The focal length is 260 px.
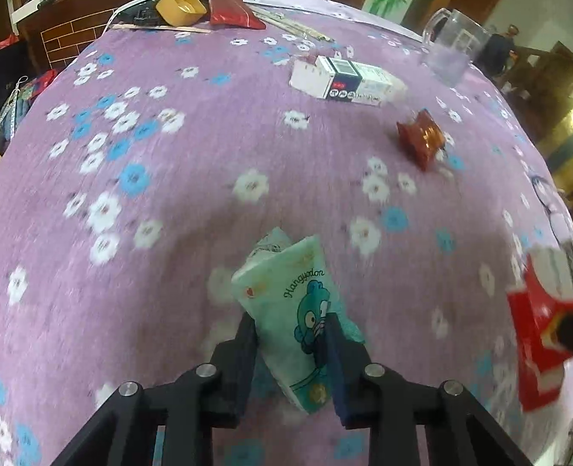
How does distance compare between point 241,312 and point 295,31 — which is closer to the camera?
point 241,312

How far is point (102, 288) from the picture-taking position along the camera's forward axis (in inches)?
4.81

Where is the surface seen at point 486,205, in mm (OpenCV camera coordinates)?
(218, -35, 225)

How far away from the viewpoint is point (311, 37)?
1.041ft

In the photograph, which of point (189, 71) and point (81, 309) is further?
point (189, 71)

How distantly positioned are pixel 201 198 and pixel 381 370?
139 millimetres

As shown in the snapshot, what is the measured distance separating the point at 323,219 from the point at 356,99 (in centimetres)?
15.5

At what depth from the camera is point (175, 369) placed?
11.3 centimetres

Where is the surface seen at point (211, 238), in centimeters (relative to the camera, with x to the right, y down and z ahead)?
(-4.4, 0.3, 14.9)

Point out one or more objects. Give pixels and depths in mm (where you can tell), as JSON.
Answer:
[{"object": "mint-green tissue pack", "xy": [292, 304], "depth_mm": 111}, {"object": "red pouch", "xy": [232, 10]}, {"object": "clear glass mug", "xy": [451, 45]}, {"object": "purple flowered tablecloth", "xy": [190, 146], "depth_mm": 177}, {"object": "brown-red snack wrapper", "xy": [421, 136], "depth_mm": 208}, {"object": "yellow tape roll", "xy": [179, 7]}]

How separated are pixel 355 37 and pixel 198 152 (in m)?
0.395

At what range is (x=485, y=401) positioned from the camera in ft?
0.419

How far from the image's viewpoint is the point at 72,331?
0.349 ft

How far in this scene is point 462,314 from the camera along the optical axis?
0.159 metres

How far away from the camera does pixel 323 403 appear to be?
0.104 m

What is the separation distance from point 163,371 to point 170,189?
0.111 m

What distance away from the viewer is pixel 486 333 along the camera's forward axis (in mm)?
155

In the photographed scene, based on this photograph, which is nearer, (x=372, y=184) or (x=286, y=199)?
(x=286, y=199)
